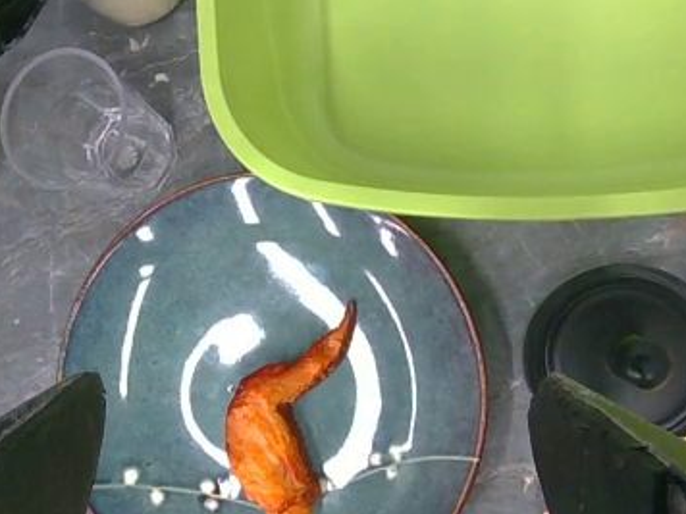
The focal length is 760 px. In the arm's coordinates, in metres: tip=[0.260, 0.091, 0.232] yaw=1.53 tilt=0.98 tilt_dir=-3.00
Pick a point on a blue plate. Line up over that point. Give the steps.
Blue plate: at (236, 272)
Going straight down, the gripper lands at: (431, 371)
Offset right in the image ≈ -0.096 m
Offset up in the image ≈ 0.050 m
Image right, in the arm's axes = (cos(yaw), sin(yaw)) = (cos(1.53), sin(1.53)) = (0.041, 0.999)
Image up, in the arm's axes = (-sin(yaw), cos(yaw)) = (-0.999, 0.041)
Move = offset right × image right + offset up × image up = -0.096 × (0.041, 0.999) + 0.050 × (-0.999, 0.041) = (-0.054, -0.094) m
New position = tip + move = (0.260, 0.091) + (-0.054, -0.094) = (0.206, -0.003) m
Distance to move = √((-0.054)² + (-0.094)²) = 0.108 m
Lined up already (within 0.02 m)? 0.108 ≥ 0.02, so no
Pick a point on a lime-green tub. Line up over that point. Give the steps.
Lime-green tub: at (540, 29)
Going straight down, the gripper lands at: (431, 371)
Offset right in the image ≈ 0.054 m
Offset up in the image ≈ 0.160 m
Image right, in the arm's axes = (cos(yaw), sin(yaw)) = (cos(1.53), sin(1.53)) = (0.041, 0.999)
Image up, in the arm's axes = (-sin(yaw), cos(yaw)) = (-0.999, 0.041)
Move = offset right × image right + offset up × image up = 0.054 × (0.041, 0.999) + 0.160 × (-0.999, 0.041) = (-0.158, 0.061) m
New position = tip + move = (0.260, 0.091) + (-0.158, 0.061) = (0.102, 0.152) m
Distance to move = √((-0.158)² + 0.061²) = 0.169 m
Lined up already (within 0.02 m)? 0.169 ≥ 0.02, so no
